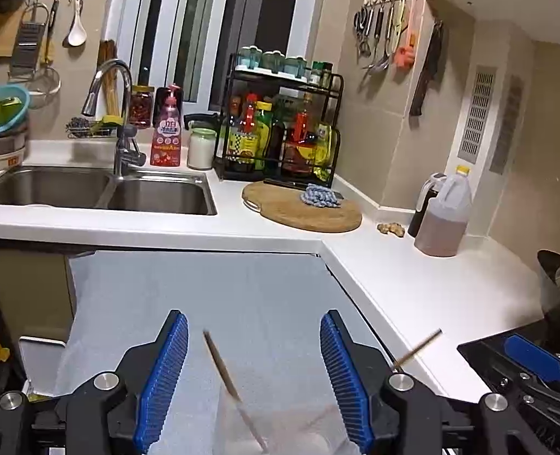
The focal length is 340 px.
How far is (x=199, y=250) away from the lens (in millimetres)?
718

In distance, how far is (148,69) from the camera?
110.5 cm

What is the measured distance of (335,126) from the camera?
45.77 inches

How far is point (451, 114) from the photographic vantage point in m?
0.875

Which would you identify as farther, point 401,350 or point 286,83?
point 286,83

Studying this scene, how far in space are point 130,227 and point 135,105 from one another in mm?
615

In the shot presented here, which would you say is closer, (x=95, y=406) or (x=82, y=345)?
(x=95, y=406)

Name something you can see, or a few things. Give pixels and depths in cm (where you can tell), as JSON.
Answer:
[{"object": "steel sink", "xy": [102, 192]}, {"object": "round wooden cutting board", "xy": [304, 208], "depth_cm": 91.9}, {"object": "grey mat", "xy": [255, 293], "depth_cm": 62.2}, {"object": "white counter", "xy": [429, 282], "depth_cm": 69.7}]

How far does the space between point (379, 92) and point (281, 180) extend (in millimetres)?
437

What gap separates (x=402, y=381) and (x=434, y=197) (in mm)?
846

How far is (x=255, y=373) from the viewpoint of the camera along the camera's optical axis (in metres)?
0.445

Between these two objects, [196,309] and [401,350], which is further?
[196,309]

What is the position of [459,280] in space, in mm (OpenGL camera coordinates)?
(445, -126, -733)

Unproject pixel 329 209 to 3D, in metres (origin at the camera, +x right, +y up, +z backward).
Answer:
(0.140, 0.050, -0.946)

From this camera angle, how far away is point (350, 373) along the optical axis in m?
0.084

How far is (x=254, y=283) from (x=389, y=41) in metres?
0.803

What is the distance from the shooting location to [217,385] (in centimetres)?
41.1

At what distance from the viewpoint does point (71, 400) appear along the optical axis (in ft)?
0.204
